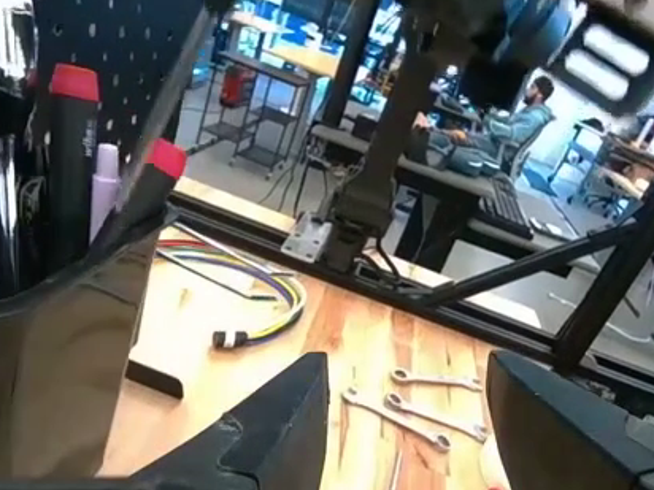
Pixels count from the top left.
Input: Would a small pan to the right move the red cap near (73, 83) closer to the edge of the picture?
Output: Yes
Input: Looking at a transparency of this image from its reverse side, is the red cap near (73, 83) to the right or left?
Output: Right
